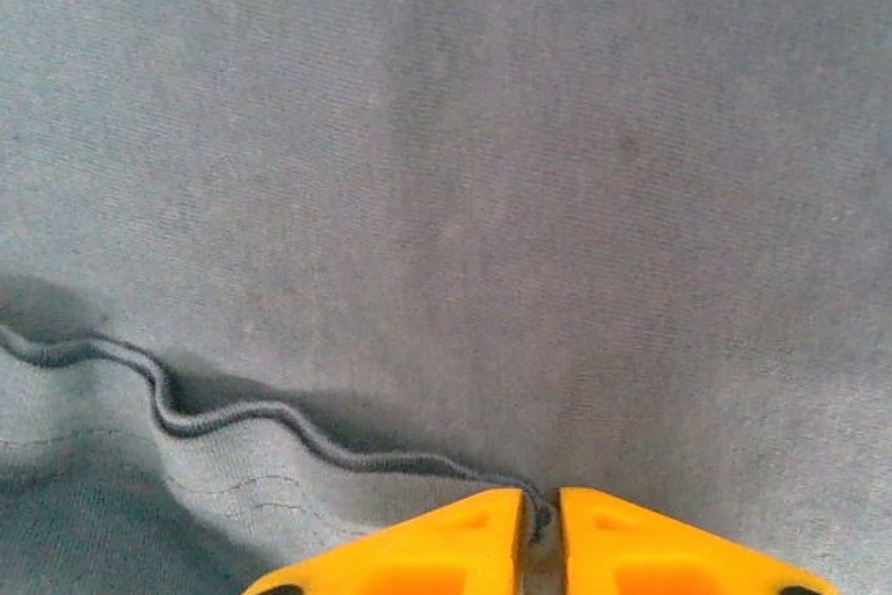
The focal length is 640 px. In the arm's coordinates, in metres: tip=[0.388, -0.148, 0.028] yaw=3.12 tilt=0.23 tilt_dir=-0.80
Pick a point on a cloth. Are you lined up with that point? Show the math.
Cloth: at (637, 196)
Spot straight below the gripper: (549, 489)
Gap right in the image ≈ 0.012 m
Gap up in the image ≈ 0.047 m
Image right, in the arm's axes = (cos(yaw), sin(yaw)) = (cos(3.12), sin(3.12)) = (-1.000, 0.022)
Image up, in the arm's axes = (-sin(yaw), cos(yaw)) = (-0.022, -1.000)
Move = gap right × image right + gap up × image up = 0.012 × (-1.000, 0.022) + 0.047 × (-0.022, -1.000) = (-0.013, -0.047) m
Target = tip + move = (0.388, -0.148) + (-0.013, -0.047) = (0.375, -0.195) m
Length of the move = √((-0.013)² + (-0.047)²) = 0.049 m
Lined up (within 0.02 m)? 0.049 ≥ 0.02, so no
